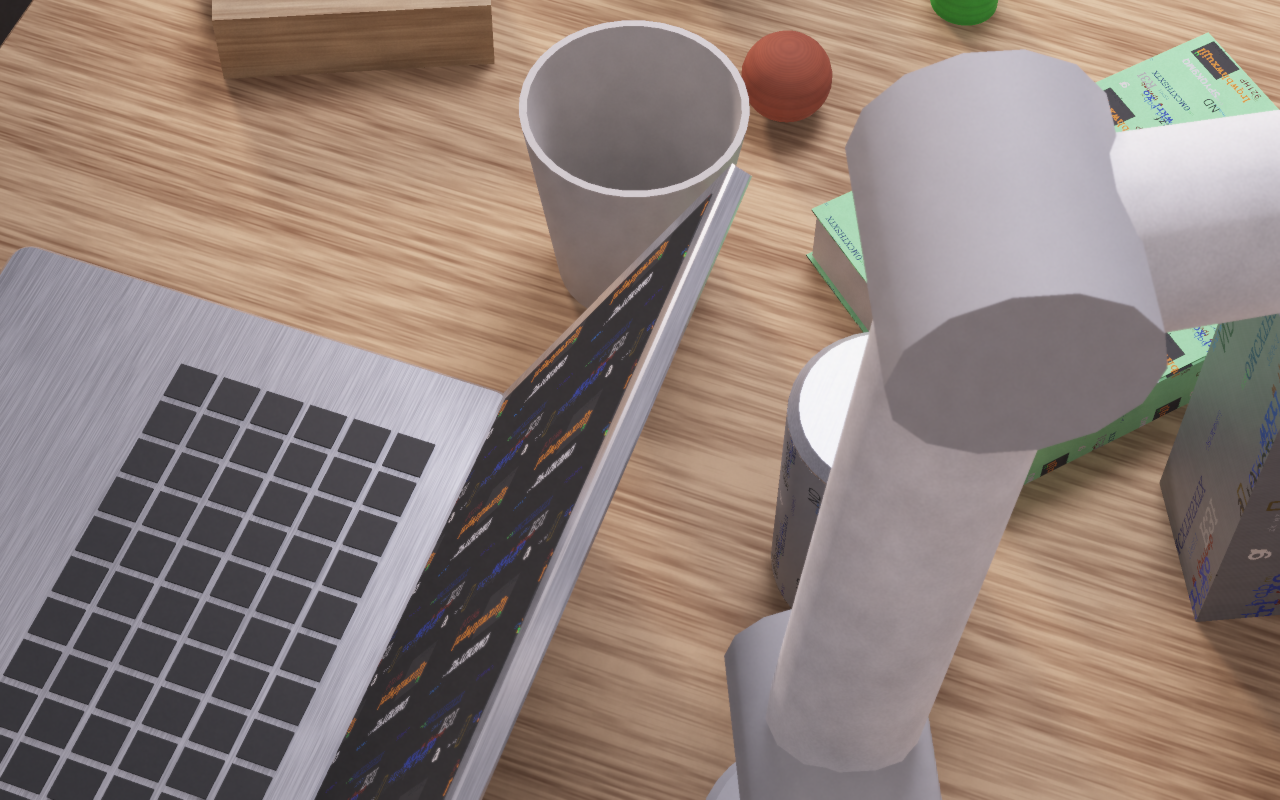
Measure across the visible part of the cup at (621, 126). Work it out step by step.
Physical size ≈ 9.3 cm
Endpoints: (542, 203), (708, 42)
Size in the image = √((708 - 542)² + (203 - 42)²) = 231 px
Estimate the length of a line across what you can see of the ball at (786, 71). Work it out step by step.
Physical size ≈ 3.9 cm
Endpoints: (774, 32), (801, 119)
Size in the image = √((801 - 774)² + (119 - 32)²) = 91 px
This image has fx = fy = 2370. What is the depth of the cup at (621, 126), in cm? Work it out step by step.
Depth = focal length · physical size / size in the image = 2370 · 9.3 / 231 = 95.4 cm
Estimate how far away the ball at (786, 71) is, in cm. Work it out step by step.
Depth = focal length · physical size / size in the image = 2370 · 3.9 / 91 = 101.6 cm
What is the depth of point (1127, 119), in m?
1.007
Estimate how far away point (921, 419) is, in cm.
53.6
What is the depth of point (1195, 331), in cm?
94.7
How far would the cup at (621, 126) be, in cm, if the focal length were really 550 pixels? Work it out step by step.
Depth = focal length · physical size / size in the image = 550 · 9.3 / 231 = 22.1 cm
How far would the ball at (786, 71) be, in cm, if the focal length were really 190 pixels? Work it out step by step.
Depth = focal length · physical size / size in the image = 190 · 3.9 / 91 = 8.1 cm
